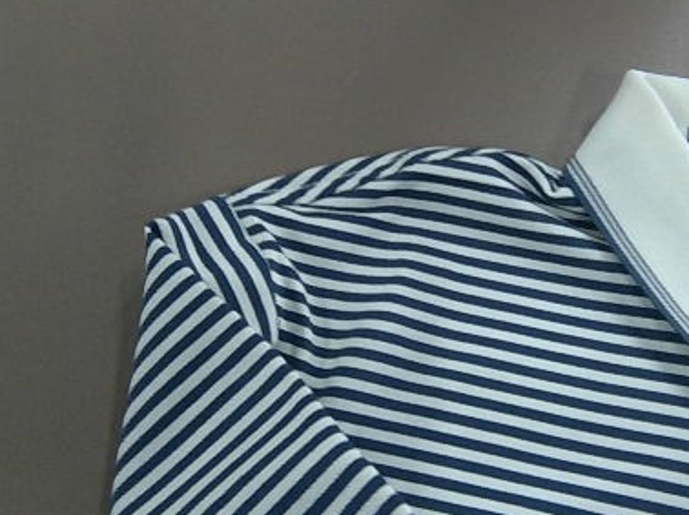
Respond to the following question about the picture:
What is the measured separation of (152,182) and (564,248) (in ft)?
0.428

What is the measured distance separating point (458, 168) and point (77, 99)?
0.127 meters

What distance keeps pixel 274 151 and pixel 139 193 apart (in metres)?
0.044

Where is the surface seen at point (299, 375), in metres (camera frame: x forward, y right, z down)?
(0.245, -0.013, 0.034)

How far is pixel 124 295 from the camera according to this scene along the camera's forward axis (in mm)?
259

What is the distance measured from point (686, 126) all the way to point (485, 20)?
78mm

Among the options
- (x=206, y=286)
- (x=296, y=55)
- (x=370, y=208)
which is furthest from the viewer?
(x=296, y=55)

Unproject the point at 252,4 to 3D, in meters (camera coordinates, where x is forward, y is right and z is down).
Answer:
(0.298, -0.032, -0.088)

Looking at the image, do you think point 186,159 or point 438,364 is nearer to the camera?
point 438,364

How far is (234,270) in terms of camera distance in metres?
0.245

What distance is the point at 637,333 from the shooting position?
250mm

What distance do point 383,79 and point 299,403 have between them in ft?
0.390

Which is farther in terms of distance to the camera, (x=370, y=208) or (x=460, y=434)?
(x=370, y=208)

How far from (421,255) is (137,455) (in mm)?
100

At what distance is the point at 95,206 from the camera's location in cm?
26.9

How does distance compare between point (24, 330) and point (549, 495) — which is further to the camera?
point (24, 330)

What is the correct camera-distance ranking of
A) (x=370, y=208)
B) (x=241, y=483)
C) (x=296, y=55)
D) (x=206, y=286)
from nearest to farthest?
(x=241, y=483), (x=206, y=286), (x=370, y=208), (x=296, y=55)

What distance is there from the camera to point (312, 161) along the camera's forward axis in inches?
10.85

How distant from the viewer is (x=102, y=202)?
270 millimetres

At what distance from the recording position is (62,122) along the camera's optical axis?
28.1cm

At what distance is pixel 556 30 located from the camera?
29.3cm

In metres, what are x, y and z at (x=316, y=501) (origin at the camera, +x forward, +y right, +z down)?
(0.215, -0.007, 0.062)

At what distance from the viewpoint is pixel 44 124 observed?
11.04 inches
